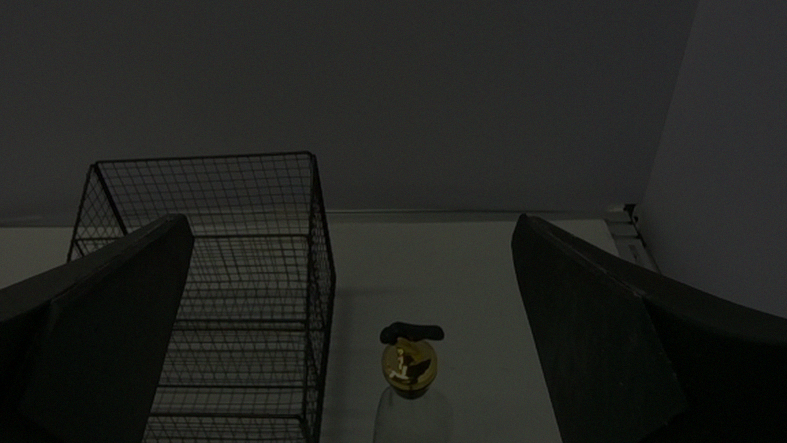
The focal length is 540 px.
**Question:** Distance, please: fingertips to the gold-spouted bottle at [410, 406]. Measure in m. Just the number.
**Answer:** 0.249

